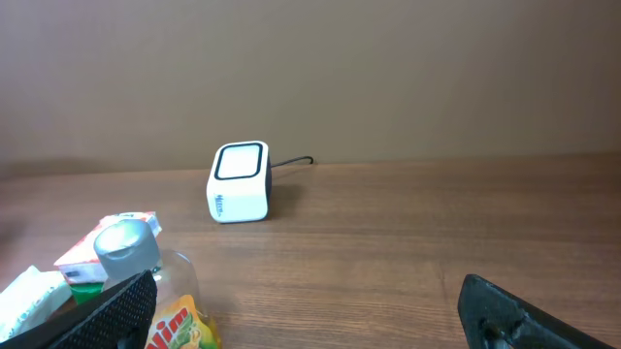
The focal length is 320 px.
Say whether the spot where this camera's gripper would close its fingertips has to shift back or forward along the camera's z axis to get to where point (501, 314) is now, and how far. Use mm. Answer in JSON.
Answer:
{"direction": "back", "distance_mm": 20}

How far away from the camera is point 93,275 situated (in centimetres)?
25.3

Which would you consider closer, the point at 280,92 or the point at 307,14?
the point at 307,14

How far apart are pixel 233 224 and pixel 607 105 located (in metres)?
0.630

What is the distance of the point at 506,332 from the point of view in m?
0.073

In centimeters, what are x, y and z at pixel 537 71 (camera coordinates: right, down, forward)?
(37.0, -16.5, 50.2)

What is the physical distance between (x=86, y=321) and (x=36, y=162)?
0.938 metres

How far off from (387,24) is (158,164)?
0.554m

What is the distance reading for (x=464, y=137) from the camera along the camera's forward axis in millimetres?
570

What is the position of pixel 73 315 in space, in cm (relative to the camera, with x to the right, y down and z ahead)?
(-5.0, 3.0, 6.6)

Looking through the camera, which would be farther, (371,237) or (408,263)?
(371,237)

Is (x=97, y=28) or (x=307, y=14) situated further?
(x=97, y=28)

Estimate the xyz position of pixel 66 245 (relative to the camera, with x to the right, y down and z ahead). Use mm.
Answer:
(-368, 110, 476)

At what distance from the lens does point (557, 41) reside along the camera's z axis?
18.84 inches

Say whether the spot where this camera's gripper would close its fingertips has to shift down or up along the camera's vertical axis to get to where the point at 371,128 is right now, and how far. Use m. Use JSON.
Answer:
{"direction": "up", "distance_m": 0.120}

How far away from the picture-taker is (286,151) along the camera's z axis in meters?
0.643

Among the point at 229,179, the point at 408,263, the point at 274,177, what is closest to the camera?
the point at 408,263

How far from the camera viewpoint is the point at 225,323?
1.029ft

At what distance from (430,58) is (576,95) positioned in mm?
244

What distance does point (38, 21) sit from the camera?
23.62 inches

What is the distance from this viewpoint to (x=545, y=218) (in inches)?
15.79

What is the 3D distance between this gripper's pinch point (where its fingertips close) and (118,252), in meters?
0.130

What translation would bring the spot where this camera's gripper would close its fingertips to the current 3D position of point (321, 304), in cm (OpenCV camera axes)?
(1.5, 10.0, 22.6)

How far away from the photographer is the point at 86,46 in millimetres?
607

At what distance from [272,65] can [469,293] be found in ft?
1.774

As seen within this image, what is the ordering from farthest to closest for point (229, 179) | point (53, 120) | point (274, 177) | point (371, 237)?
1. point (53, 120)
2. point (274, 177)
3. point (229, 179)
4. point (371, 237)

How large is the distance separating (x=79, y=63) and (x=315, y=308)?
66.6 centimetres
